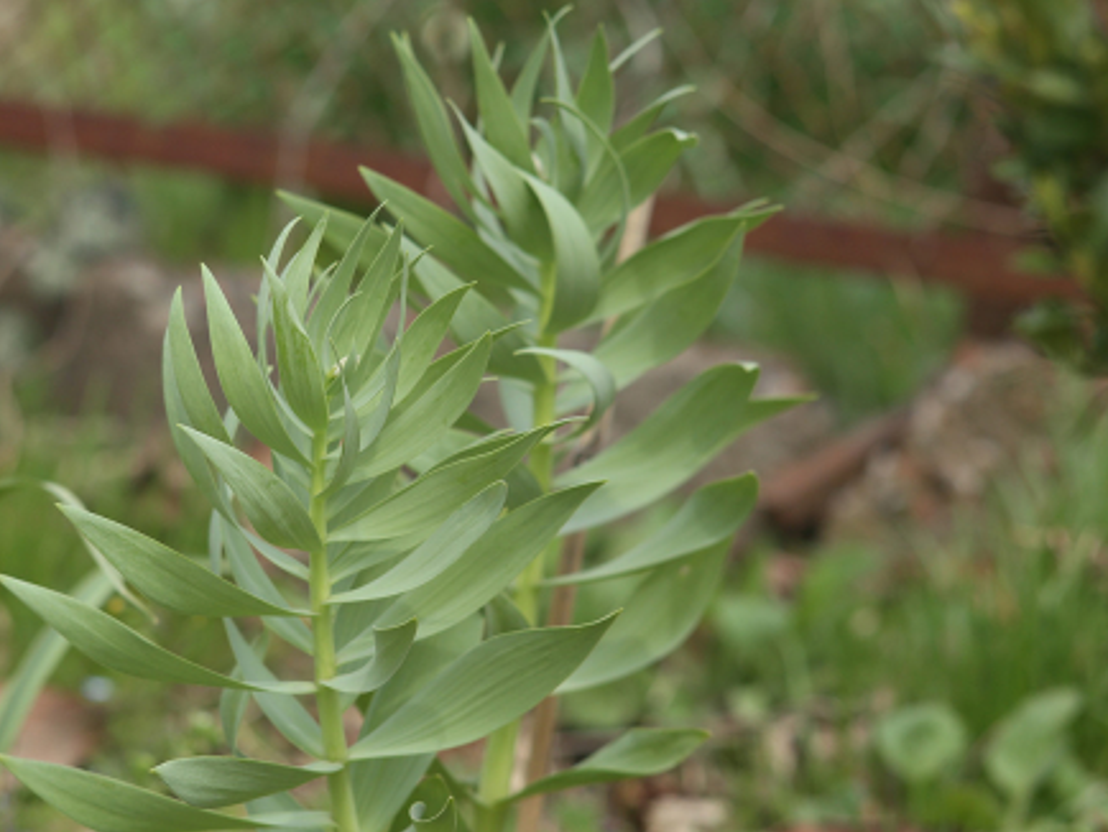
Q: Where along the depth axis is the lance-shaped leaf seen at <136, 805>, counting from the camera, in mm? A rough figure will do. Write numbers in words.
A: Six hundred forty-eight millimetres.
